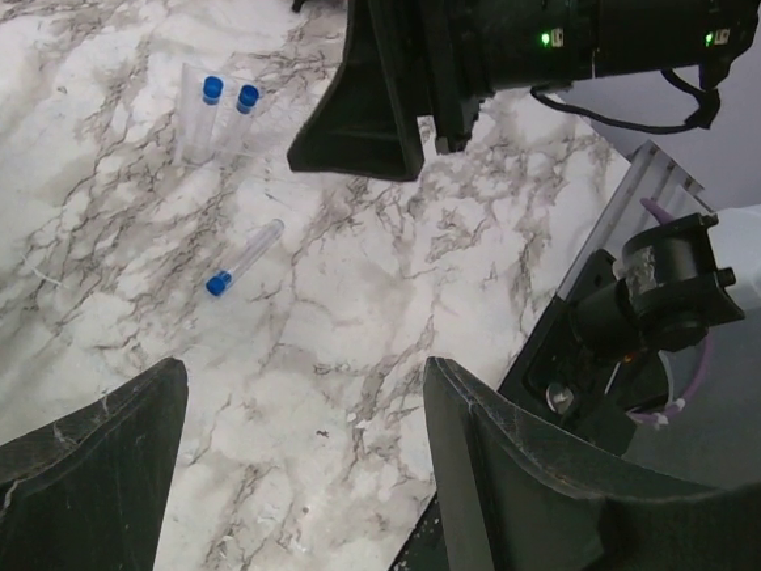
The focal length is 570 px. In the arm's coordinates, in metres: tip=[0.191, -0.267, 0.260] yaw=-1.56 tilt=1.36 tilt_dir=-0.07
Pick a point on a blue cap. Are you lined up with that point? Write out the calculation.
Blue cap: pixel (220, 282)
Spot straight below the gripper: (180, 497)
Gap right in the picture ≈ 0.011 m
Gap up in the picture ≈ 0.148 m
Picture right, in the arm's axes = (cos(yaw), sin(yaw)) = (cos(-1.56), sin(-1.56)) = (0.011, -1.000)
Picture up, in the arm's axes = (-sin(yaw), cos(yaw)) = (1.000, 0.011)
Move = gap right · picture right + gap up · picture up = 0.011 · (0.011, -1.000) + 0.148 · (1.000, 0.011) = (0.148, -0.009) m
Goal = tip + move = (0.191, -0.267) + (0.148, -0.009) = (0.339, -0.276) m
Distance to move = √(0.148² + (-0.009)²) = 0.148 m
Lined up (within 0.02 m)? 0.148 ≥ 0.02, so no
